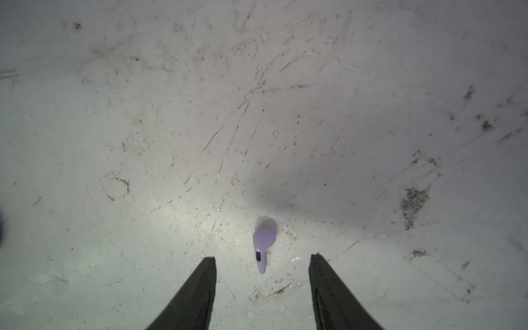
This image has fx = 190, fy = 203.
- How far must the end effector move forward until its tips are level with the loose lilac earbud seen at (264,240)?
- 2.9 cm
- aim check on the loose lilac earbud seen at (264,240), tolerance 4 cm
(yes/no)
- yes
